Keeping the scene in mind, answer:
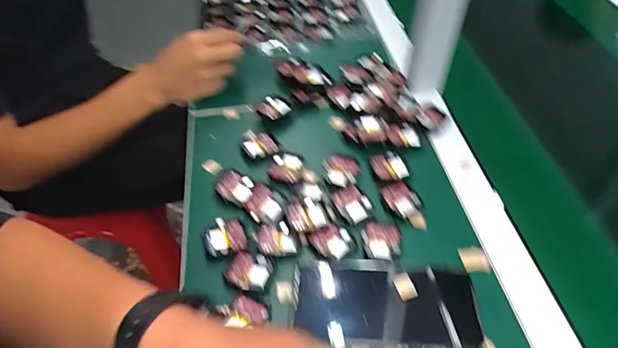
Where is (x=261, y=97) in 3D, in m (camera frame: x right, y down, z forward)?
(-0.065, -0.105, 0.589)

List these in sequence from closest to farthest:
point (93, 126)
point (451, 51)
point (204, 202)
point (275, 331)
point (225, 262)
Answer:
point (275, 331) < point (225, 262) < point (204, 202) < point (451, 51) < point (93, 126)

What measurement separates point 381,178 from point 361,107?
0.124 meters

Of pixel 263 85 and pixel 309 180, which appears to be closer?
pixel 309 180

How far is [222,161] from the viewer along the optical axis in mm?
522

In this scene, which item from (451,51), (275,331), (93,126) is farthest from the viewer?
(93,126)

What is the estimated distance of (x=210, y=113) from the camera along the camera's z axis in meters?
0.584

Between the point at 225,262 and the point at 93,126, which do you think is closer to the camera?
the point at 225,262

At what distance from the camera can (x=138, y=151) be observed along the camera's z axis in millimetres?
641

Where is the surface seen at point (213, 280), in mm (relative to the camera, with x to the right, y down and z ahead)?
(-91, 102, 410)

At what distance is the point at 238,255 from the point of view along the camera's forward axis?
16.58 inches

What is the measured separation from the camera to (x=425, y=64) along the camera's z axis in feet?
1.860

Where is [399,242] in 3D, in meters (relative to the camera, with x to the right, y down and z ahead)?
(0.090, 0.068, 0.428)

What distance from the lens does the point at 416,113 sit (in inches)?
22.06

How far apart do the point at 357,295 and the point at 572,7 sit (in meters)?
0.985

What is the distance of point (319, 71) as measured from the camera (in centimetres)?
59.8

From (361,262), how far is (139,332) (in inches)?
8.38

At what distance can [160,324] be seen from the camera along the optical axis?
0.277 meters

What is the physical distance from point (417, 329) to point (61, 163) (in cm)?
55.1

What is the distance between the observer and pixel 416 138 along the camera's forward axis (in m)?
0.529

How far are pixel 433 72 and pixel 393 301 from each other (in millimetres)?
328

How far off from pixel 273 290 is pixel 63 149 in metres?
0.414

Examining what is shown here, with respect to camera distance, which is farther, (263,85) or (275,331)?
(263,85)
